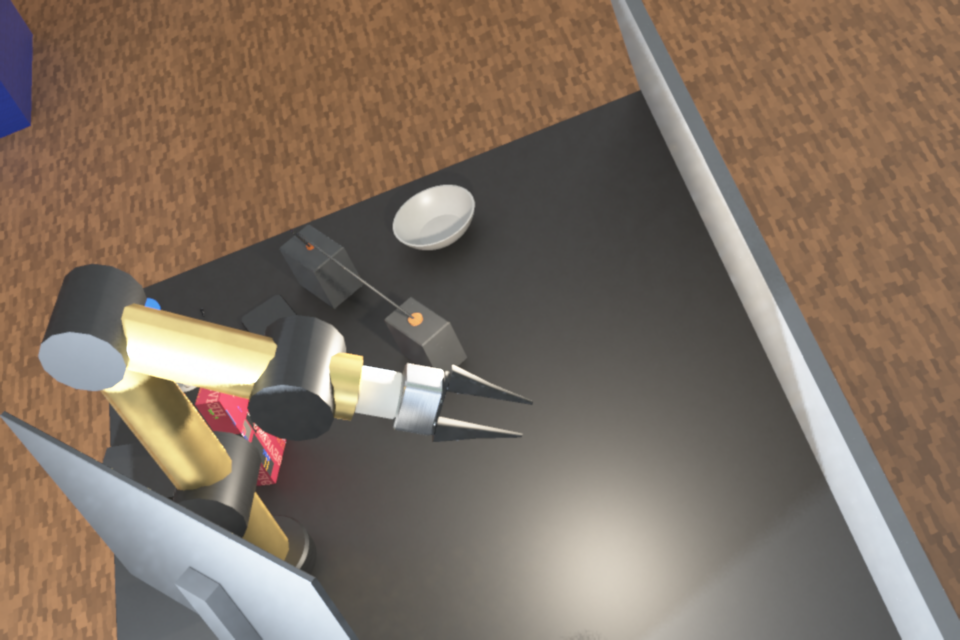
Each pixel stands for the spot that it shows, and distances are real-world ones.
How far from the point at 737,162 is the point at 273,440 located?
1.818 meters

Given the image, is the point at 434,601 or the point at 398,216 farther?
the point at 398,216

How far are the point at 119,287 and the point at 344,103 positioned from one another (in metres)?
2.693

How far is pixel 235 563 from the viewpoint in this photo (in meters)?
1.735

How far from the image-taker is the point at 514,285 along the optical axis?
96.51 inches

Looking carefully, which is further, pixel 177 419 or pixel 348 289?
pixel 348 289

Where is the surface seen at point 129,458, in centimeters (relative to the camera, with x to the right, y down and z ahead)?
(-50.3, 19.9, 234.4)

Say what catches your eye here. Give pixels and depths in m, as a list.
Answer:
- bowl (434, 217): 2.613 m

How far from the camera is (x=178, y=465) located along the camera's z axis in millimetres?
2010

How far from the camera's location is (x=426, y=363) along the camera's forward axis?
7.728 ft

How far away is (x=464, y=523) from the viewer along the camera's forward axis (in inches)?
85.40

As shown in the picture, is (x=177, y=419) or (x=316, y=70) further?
(x=316, y=70)

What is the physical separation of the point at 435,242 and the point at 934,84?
1.711m

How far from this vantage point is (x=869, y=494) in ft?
5.233

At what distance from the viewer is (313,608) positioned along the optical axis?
166.6 cm

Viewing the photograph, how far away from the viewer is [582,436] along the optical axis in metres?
2.205

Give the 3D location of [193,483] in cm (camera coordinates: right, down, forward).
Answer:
(-35.7, 20.4, 203.5)

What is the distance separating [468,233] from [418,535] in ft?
1.891
